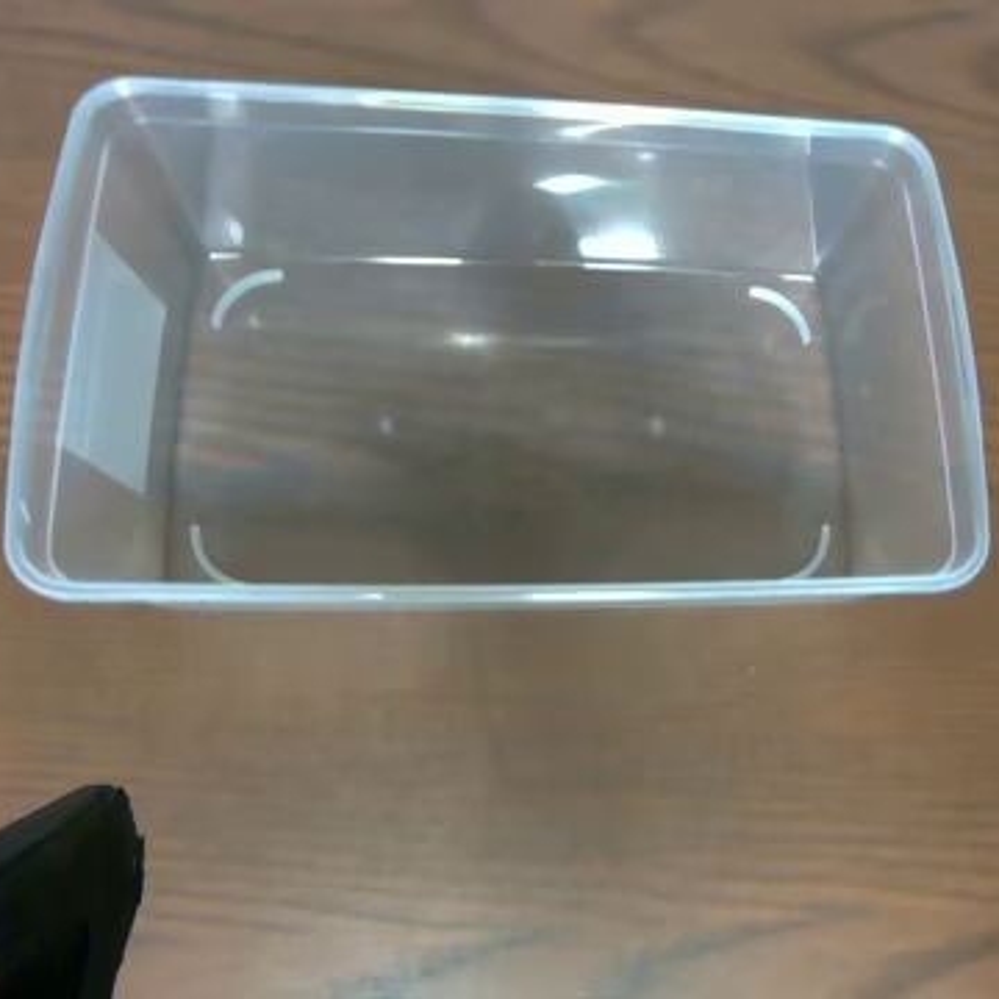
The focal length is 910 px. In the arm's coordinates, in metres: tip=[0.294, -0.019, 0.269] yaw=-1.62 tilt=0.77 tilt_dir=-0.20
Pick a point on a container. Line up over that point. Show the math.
Container: at (484, 351)
Going straight down, the gripper lands at: (518, 792)
Offset right in the image: about -0.024 m
Offset up in the image: about 0.192 m
Image right, in the arm's axes = (cos(yaw), sin(yaw)) = (cos(-1.62), sin(-1.62)) = (-0.049, -0.999)
Image up, in the arm's axes = (-sin(yaw), cos(yaw)) = (0.999, -0.049)
Move = offset right * image right + offset up * image up = -0.024 * (-0.049, -0.999) + 0.192 * (0.999, -0.049) = (0.193, 0.015) m
New position = tip + move = (0.294, -0.019) + (0.193, 0.015) = (0.487, -0.004) m
Distance to move = sqrt(0.193^2 + 0.015^2) = 0.194 m
Lined up before moving (within 0.02 m)? 0.194 >= 0.02, so no
